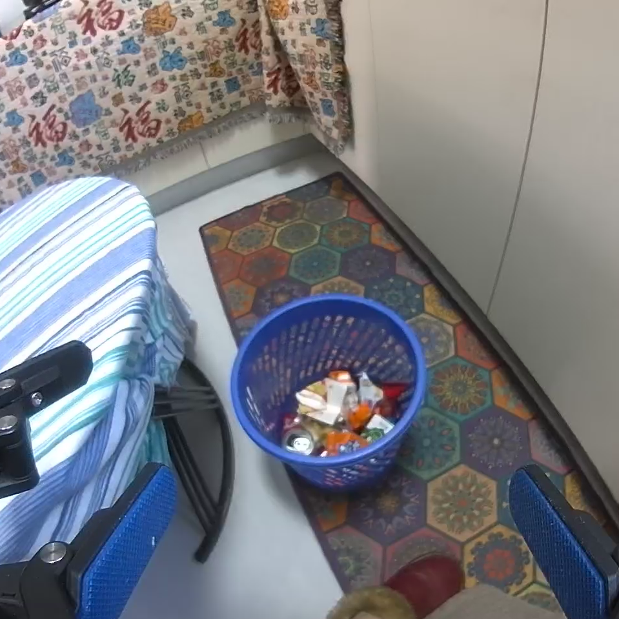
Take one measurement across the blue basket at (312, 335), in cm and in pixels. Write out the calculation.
Real size ≈ 25.1 cm
Opposite edges: (287, 465), (367, 299)
Size in pixels = √((367 − 287)² + (465 − 299)²) = 184 px
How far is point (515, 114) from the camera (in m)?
0.406
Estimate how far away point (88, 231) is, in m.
0.402
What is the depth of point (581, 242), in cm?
41.1
